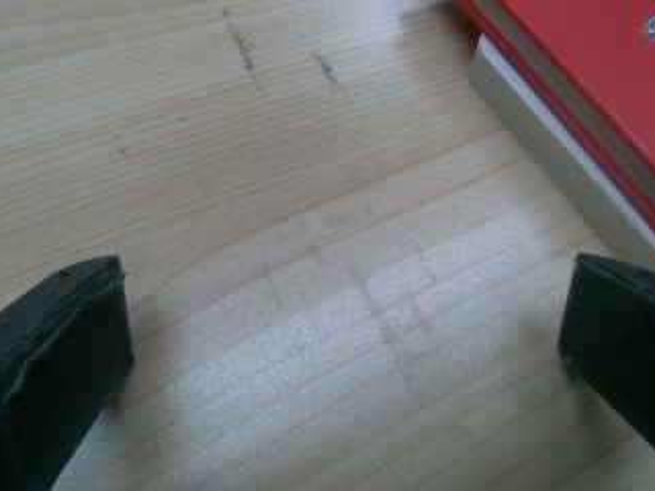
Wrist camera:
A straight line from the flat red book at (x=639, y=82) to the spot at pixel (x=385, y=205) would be 0.06 metres long.
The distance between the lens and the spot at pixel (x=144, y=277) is 0.10 metres.
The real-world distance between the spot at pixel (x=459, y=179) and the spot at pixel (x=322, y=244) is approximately 0.04 metres.
